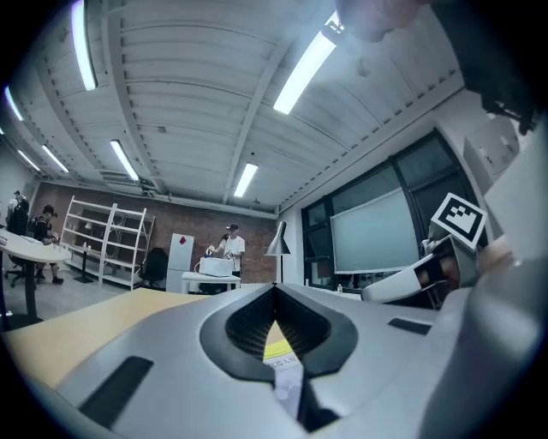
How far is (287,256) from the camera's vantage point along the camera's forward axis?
3.65 meters

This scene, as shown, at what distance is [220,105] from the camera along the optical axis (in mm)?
1322

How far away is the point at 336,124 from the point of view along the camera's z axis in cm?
156.7

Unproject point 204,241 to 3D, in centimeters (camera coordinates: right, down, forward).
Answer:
(-198.0, 61.3, 344.4)

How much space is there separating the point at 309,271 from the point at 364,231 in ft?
5.87

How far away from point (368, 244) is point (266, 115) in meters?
2.64

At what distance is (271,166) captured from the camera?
2570 mm

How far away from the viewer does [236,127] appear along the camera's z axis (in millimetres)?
1686

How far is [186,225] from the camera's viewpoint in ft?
10.93

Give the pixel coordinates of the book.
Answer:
[280,354]

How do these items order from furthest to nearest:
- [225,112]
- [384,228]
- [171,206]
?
[171,206] > [384,228] > [225,112]

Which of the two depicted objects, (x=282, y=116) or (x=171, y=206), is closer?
(x=282, y=116)

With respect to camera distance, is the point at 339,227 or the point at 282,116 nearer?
the point at 282,116

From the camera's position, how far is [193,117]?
4.666 feet

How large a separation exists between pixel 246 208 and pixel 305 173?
80.41 inches

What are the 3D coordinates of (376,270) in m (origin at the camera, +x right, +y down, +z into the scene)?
(1.729, 0.847, 1.753)

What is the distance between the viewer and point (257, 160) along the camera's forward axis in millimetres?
2402

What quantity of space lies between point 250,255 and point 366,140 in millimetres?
4002
